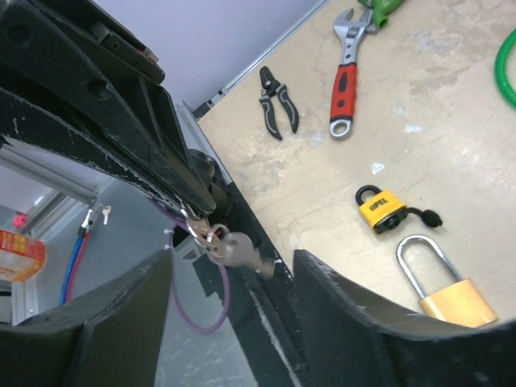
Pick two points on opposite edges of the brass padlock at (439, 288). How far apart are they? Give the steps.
Real span ≈ 5.5 cm
Edge pixels: (421, 305), (457, 272)
Span in the image = √((457 - 421)² + (305 - 272)²) = 49 px
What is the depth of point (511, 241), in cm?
36.5
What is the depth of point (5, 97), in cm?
13.3
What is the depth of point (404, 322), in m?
0.073
